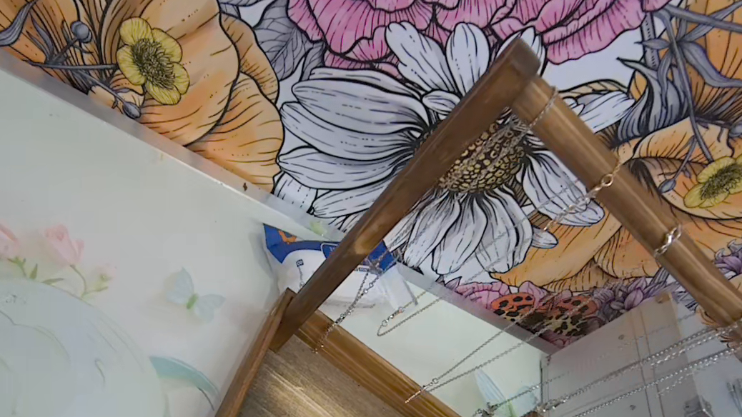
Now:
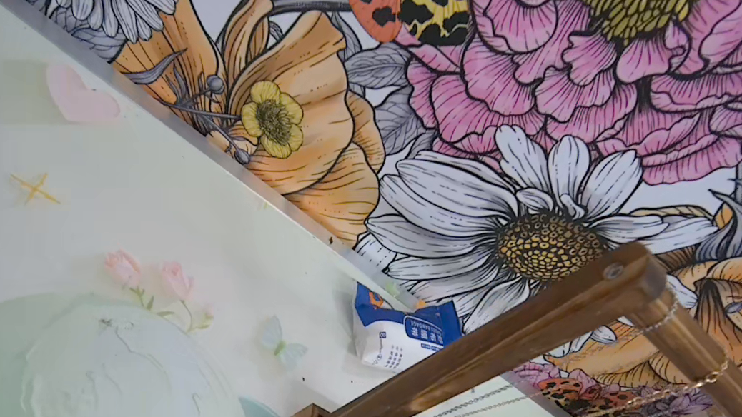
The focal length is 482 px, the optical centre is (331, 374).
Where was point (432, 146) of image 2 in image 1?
[324, 62]
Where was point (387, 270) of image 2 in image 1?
[312, 210]
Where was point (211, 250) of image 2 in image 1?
[101, 210]
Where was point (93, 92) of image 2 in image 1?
out of view
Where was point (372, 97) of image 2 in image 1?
[248, 16]
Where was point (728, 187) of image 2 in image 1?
[636, 52]
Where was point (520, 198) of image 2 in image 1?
[428, 103]
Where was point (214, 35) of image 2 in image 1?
out of view
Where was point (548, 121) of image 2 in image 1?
[437, 9]
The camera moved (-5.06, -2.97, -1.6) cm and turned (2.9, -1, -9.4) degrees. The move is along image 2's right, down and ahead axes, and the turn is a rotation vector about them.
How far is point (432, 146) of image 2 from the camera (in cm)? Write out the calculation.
Same point in image 1: (324, 62)
Lens distortion: small, but non-square pixels can throw off triangulation
Depth ≈ 41.9 cm
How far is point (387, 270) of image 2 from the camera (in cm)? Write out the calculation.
Same point in image 1: (312, 210)
Lens distortion: small, but non-square pixels can throw off triangulation
Depth ≈ 53.9 cm
